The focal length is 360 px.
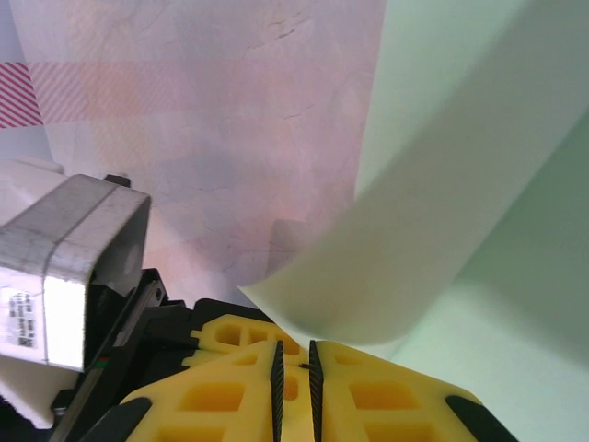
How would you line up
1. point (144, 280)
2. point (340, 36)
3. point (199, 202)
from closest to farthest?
point (340, 36)
point (144, 280)
point (199, 202)

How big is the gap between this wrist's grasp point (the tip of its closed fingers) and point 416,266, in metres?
0.044

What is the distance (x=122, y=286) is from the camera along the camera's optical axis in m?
0.125

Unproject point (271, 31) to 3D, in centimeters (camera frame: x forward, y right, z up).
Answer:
(12.8, -0.6, 6.8)

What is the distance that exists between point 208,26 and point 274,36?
0.145ft

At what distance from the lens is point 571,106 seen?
2.85 inches

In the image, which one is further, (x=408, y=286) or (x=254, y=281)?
(x=254, y=281)

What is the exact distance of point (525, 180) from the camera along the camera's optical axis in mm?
82

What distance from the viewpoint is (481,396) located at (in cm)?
10.6

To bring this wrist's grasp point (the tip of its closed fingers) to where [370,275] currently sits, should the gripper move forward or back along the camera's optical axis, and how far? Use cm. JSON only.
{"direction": "forward", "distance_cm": 2.0}

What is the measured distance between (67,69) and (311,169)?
0.321 m

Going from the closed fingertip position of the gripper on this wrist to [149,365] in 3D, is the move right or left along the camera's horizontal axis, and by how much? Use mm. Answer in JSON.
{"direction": "left", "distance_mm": 53}

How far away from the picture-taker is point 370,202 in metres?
0.114

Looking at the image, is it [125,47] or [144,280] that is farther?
[125,47]

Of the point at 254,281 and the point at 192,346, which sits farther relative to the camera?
the point at 254,281

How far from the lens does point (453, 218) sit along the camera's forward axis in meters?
0.095

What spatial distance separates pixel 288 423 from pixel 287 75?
0.119 m

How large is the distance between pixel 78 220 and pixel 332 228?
8.0 cm

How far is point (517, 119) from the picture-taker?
80 millimetres

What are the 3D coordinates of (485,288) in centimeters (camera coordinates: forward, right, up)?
(9.6, 5.2, -1.8)

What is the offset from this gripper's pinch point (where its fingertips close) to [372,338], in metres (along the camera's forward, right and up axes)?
(0.024, 0.025, -0.003)

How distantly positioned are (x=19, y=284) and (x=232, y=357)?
0.058 meters

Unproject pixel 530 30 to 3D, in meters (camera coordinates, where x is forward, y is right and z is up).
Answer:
(0.074, 0.049, 0.039)

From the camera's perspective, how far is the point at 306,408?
123 mm

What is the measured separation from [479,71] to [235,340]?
0.123 meters

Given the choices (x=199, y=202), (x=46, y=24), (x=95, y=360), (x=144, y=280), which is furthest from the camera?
(x=46, y=24)

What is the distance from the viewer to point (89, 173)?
383mm
